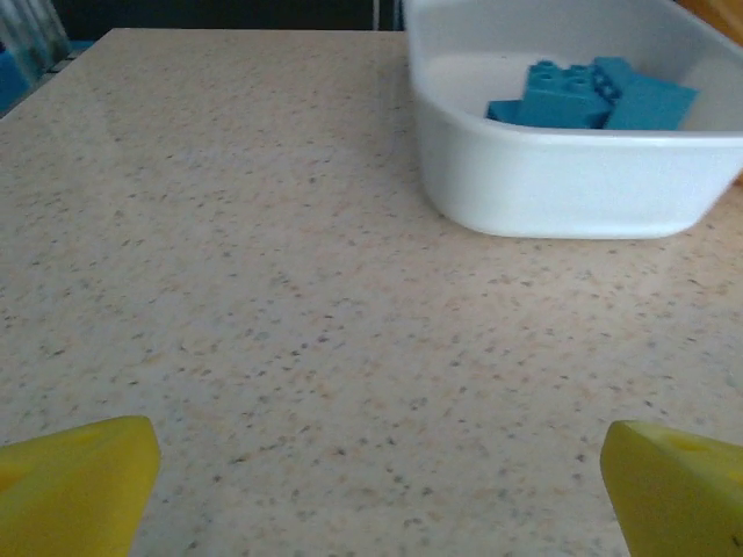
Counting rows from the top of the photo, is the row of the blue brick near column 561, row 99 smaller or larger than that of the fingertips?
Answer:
Smaller.
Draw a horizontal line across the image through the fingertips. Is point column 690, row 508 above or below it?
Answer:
Below.
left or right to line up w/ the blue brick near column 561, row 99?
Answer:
Right.
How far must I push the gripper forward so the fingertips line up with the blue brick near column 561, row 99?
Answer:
0.170 m.
